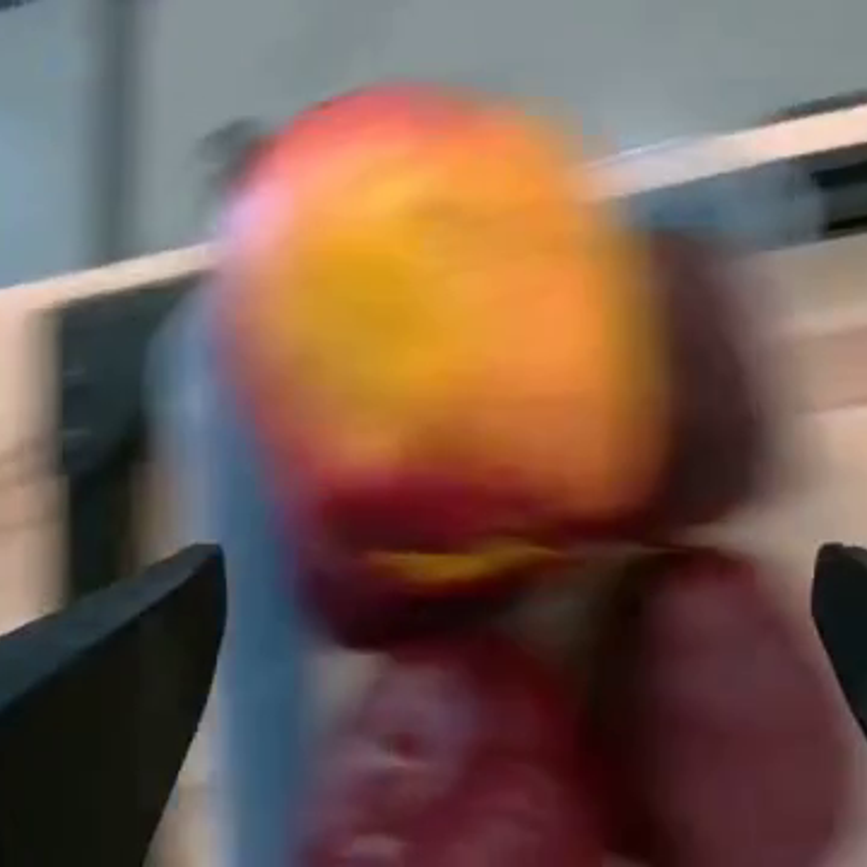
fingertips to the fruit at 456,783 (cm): 6.6
